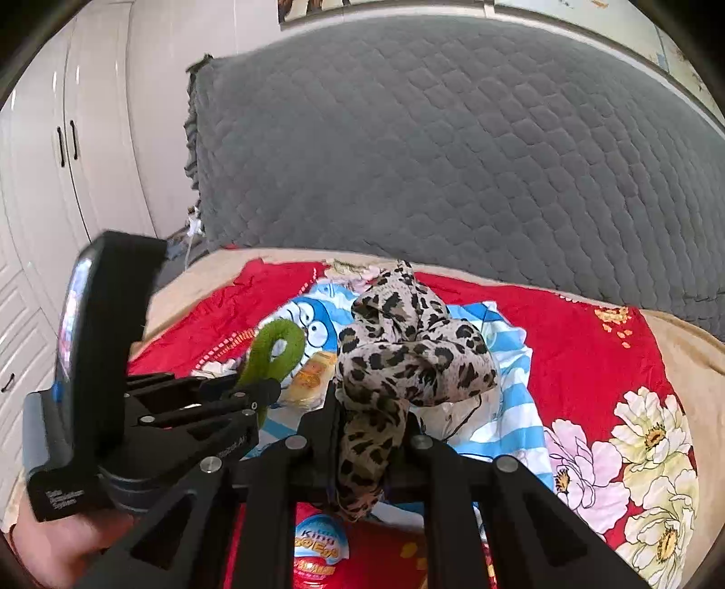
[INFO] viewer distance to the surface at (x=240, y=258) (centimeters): 61.6
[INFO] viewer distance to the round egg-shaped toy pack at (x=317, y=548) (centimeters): 15.3
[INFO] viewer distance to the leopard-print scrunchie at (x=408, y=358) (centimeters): 8.8
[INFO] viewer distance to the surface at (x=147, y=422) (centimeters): 9.1
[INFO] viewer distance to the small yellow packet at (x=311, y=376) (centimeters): 29.8
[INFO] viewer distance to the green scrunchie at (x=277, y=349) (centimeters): 21.6
